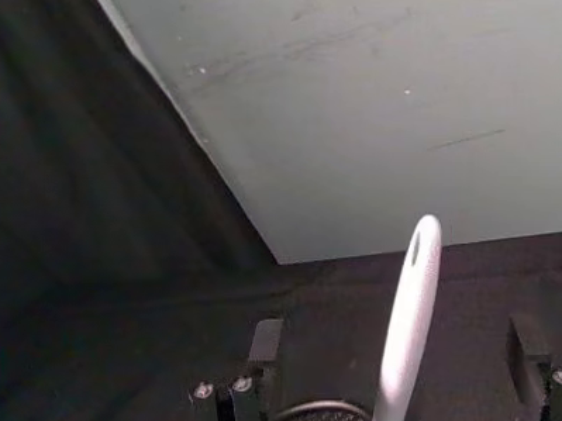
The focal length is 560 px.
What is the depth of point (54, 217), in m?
0.888
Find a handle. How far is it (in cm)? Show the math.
Position in the image: (417, 290)
Endpoints: (387, 329), (426, 337)
Apparent size = √((426 - 387)² + (337 - 329)²) = 40 px
Real size ≈ 1.2 cm
Depth = focal length × real size / apparent size = 560 × 1.2 / 40 = 16.8 cm
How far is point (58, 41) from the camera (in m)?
0.879
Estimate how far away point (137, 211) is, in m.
0.958
